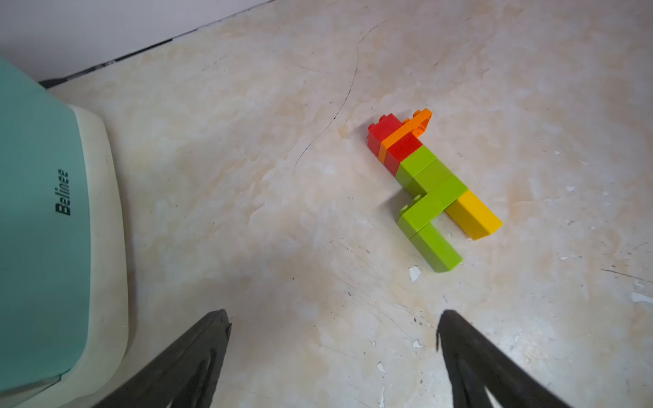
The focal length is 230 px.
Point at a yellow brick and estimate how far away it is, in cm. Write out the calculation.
Location: (468, 211)
Edges: (462, 229), (485, 206)
Apparent size = sqrt((485 - 462)^2 + (229 - 206)^2) = 33 px
True size: about 3.0 cm
Depth = focal length * true size / apparent size = 230 * 3.0 / 33 = 20.9 cm
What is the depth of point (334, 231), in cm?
23.4
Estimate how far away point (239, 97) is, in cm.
30.4
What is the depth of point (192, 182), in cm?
25.8
